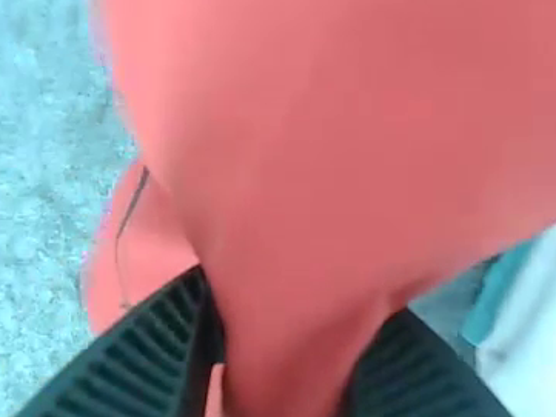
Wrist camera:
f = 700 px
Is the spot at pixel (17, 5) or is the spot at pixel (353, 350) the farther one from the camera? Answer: spot at pixel (17, 5)
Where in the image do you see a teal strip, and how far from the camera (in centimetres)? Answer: (495, 294), 21.8 centimeters
